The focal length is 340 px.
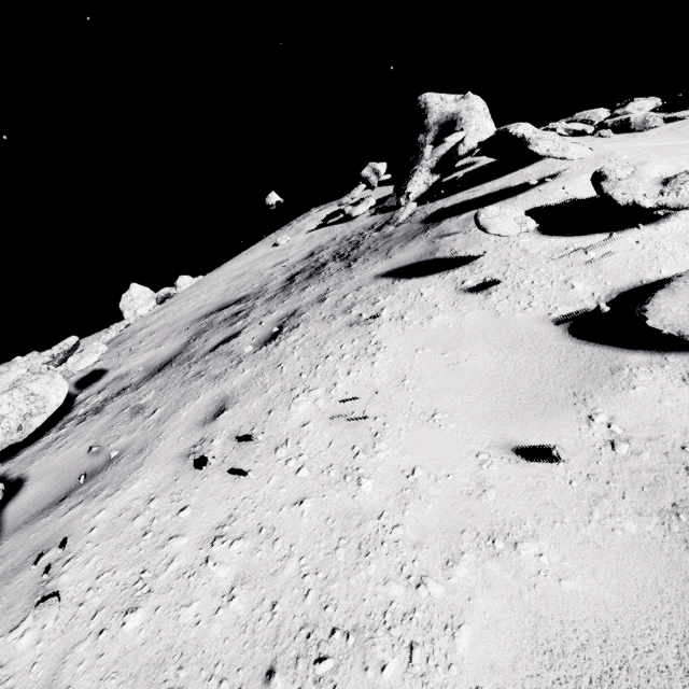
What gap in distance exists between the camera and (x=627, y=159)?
4754 mm

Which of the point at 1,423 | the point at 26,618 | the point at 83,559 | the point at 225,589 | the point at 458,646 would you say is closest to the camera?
the point at 458,646

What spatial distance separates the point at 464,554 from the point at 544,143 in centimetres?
520

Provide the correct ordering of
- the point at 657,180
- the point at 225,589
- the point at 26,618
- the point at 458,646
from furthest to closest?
the point at 657,180
the point at 26,618
the point at 225,589
the point at 458,646

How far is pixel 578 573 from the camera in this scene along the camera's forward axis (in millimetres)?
1265

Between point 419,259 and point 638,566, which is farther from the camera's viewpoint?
point 419,259

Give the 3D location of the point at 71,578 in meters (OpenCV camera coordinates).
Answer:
(-1.49, 1.28, 1.88)

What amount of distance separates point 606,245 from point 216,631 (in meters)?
4.05

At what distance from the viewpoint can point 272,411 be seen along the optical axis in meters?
2.67

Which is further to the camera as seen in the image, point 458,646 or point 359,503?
point 359,503

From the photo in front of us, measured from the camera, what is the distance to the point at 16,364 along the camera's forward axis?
3111 cm

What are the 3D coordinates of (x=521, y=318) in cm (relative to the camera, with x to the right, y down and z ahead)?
(140, -21, 272)

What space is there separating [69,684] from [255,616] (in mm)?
798

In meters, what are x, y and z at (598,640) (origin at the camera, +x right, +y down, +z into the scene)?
(0.81, 0.94, 1.10)

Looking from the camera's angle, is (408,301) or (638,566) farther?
(408,301)

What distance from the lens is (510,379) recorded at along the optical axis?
7.43 feet

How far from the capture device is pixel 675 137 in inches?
300

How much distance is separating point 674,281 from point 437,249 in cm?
257

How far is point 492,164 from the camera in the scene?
325 inches

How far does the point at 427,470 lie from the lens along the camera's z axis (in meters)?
1.85

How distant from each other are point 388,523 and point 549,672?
739 mm

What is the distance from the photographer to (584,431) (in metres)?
1.80

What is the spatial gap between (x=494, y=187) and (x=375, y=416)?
18.8 feet
